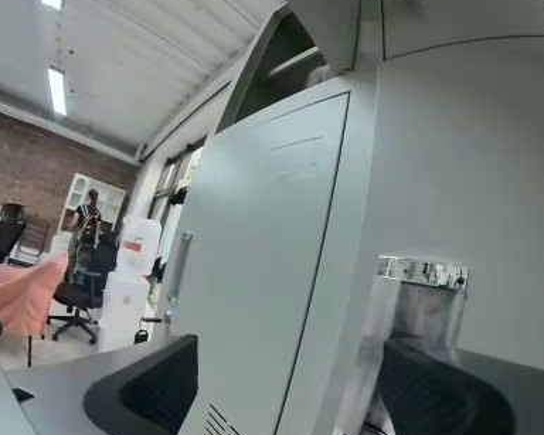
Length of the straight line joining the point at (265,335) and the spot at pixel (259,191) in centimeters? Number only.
13.0

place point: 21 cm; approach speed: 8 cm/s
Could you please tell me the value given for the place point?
The place point is given as 21 cm.

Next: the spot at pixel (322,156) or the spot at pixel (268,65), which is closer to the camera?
spot at pixel (322,156)

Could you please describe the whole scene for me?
The view is tilted and shows a large pale grey metal cabinet close to the camera, with dark gripper fingers at the bottom edge. In the background on the left, a person stands in a room with office chairs, a brick wall and a white ceiling with bright lights.

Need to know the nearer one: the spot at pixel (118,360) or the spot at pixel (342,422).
spot at pixel (118,360)

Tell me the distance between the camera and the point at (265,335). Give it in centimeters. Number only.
14.7

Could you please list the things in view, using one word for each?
Locker, handle, chair, person, lights, ceiling, wall, windows, cloth, gripper

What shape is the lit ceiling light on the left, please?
It is a long, thin rectangle.

